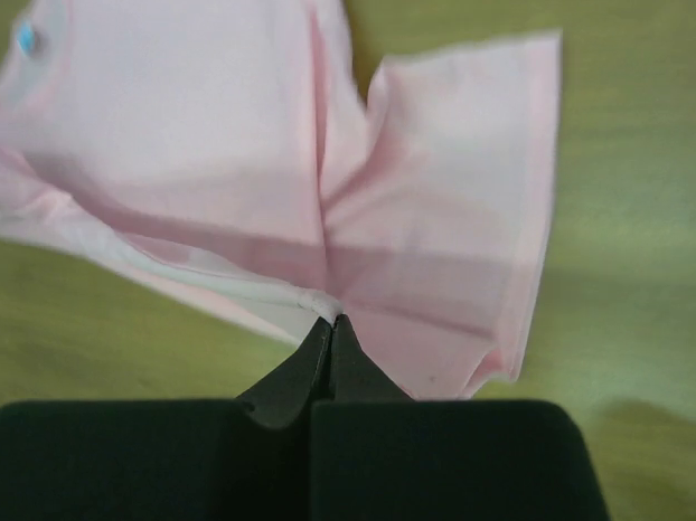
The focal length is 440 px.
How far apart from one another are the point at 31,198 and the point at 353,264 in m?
0.326

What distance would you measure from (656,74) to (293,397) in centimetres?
29.1

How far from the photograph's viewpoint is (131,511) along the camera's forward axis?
0.029 m

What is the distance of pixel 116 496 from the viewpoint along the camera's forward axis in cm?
3.0

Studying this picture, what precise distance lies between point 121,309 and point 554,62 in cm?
41.5

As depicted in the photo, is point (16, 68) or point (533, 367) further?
point (16, 68)

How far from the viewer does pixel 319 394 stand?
0.086 meters

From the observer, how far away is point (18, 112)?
1.444ft

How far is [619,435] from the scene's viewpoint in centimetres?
28.3

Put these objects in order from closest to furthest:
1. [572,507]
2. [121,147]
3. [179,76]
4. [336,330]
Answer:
[572,507] → [336,330] → [179,76] → [121,147]

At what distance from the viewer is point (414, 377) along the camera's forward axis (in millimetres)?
315

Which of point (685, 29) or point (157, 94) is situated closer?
point (685, 29)

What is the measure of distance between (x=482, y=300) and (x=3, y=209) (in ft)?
1.494

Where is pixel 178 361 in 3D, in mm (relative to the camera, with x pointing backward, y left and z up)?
(-405, 157, -94)

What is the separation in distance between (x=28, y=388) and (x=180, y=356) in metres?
0.226

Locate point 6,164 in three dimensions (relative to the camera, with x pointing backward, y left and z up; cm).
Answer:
(-43.9, 34.3, 9.6)

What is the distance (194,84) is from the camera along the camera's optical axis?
14.39 inches

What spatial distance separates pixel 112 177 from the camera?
406 mm

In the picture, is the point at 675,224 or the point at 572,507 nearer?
the point at 572,507

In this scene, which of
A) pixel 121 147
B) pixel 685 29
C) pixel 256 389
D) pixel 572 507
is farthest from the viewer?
pixel 121 147

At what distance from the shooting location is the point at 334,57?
0.320 m

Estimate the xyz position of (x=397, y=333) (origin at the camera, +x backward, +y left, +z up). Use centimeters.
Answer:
(-32.0, -3.6, -5.3)

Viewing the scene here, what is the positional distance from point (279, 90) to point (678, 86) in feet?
0.860
